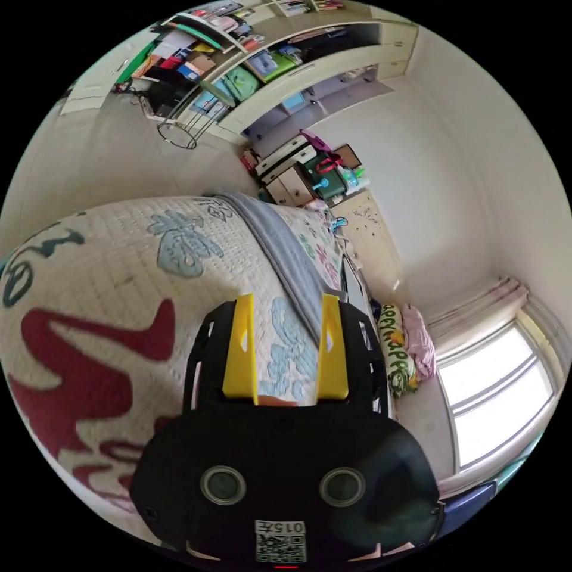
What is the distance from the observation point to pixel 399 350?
6.612ft

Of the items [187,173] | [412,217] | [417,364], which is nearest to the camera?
[187,173]

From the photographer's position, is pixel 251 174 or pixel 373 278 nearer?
pixel 251 174

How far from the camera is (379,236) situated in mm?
2819

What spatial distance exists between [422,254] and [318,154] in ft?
8.85

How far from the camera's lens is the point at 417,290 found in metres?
3.00

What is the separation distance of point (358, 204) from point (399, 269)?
5.035 feet

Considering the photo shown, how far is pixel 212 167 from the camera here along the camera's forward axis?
1617mm

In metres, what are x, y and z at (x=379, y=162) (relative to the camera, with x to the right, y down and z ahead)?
(1.674, -2.354, 2.235)

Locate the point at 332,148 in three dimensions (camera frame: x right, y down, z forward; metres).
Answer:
(0.816, -2.593, 2.288)

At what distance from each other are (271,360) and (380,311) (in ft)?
10.34

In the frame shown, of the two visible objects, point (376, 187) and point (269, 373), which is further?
point (376, 187)

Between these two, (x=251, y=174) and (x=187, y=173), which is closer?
(x=187, y=173)

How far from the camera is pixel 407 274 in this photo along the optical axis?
2939 millimetres

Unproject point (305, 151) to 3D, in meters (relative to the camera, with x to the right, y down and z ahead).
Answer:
(0.278, -2.187, 2.060)

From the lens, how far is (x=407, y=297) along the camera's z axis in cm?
313.9

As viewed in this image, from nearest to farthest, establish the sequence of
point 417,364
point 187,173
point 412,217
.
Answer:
point 187,173, point 417,364, point 412,217

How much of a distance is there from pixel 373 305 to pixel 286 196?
2.48 metres

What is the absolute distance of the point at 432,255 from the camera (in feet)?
8.41

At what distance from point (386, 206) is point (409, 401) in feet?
11.17

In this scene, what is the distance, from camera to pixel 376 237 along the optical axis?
2835 millimetres

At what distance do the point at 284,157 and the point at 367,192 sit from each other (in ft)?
5.28

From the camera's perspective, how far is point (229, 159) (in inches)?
78.97
